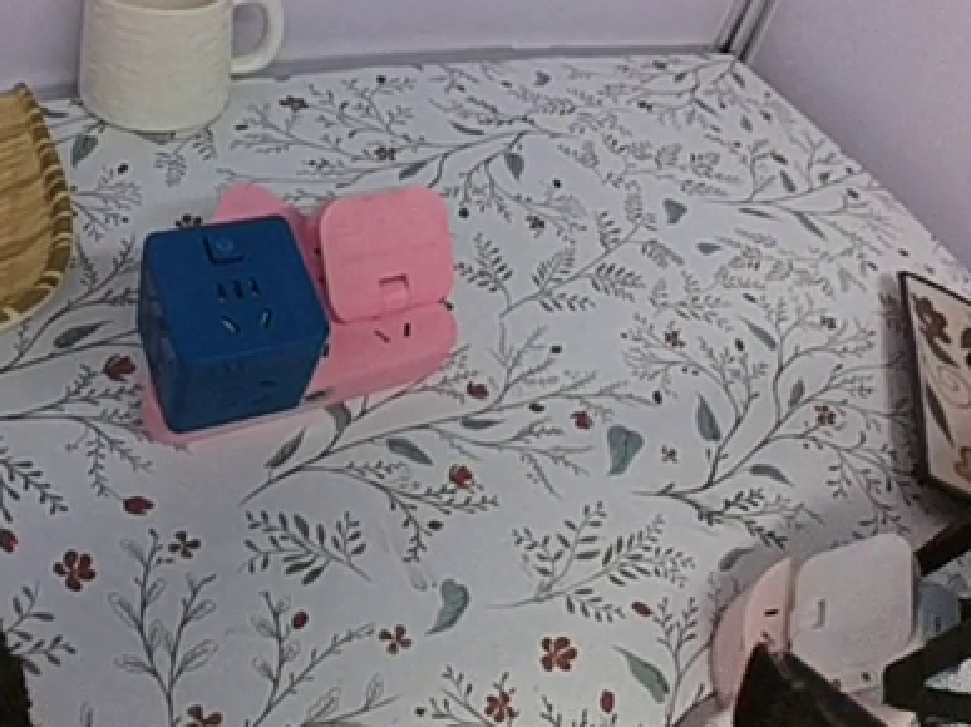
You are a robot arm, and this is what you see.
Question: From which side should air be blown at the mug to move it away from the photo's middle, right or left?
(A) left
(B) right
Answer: B

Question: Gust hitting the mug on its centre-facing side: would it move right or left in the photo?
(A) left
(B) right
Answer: A

